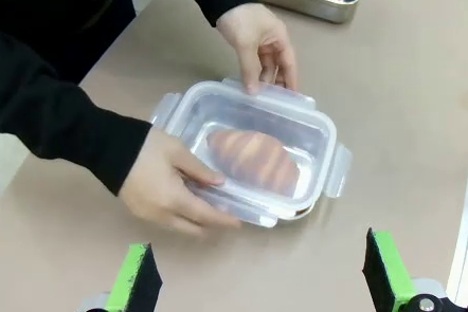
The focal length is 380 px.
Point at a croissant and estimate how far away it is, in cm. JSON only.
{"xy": [253, 158], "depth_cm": 43.5}
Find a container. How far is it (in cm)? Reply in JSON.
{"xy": [213, 107], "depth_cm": 48.5}
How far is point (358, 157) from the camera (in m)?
0.52
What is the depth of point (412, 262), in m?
0.44
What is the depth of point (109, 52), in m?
0.59
